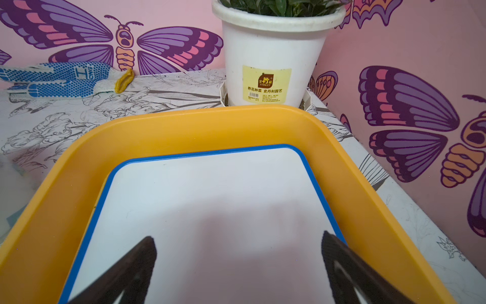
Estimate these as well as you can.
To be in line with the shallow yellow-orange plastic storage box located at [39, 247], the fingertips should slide 13.4 cm left.
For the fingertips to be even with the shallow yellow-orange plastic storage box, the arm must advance 1.1 cm.
